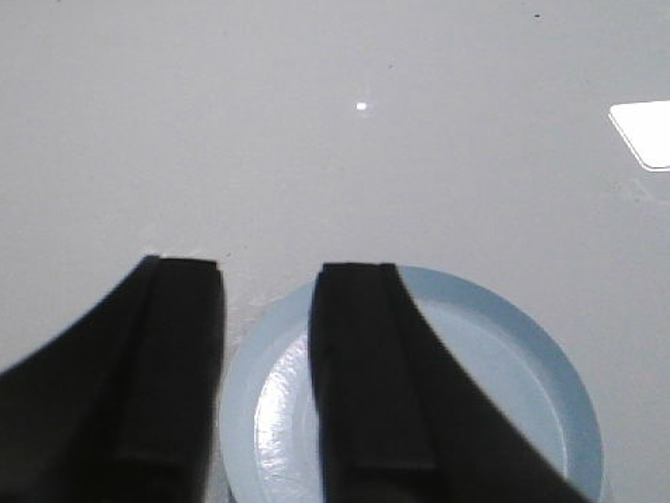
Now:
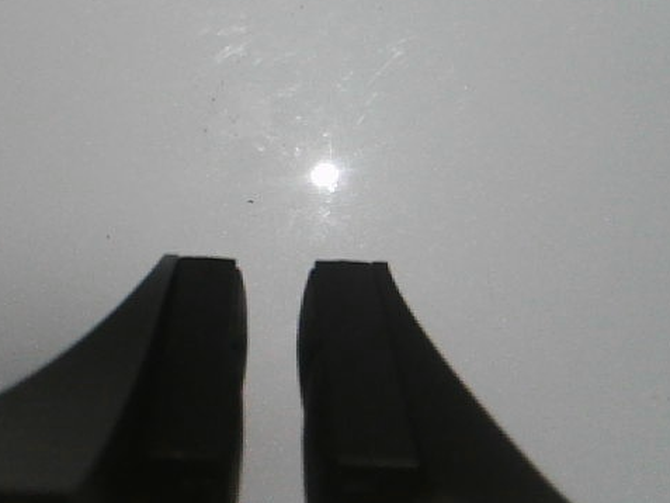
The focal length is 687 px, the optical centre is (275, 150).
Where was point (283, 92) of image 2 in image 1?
hidden
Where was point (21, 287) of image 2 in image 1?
out of view
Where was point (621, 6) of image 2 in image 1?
[492, 282]
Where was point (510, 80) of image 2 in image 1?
hidden
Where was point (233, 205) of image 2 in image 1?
hidden
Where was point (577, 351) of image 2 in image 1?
out of view
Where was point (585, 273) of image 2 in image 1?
out of view
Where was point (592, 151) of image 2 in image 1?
hidden
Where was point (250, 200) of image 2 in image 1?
hidden
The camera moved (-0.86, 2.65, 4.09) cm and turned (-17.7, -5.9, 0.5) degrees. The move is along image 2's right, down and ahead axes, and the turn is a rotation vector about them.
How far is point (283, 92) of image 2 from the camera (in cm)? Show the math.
Match in image 1: hidden, so can't triangulate
Depth ≈ 37.7 cm
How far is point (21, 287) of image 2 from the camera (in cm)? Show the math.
Match in image 1: out of view, so can't triangulate
Depth ≈ 33.6 cm
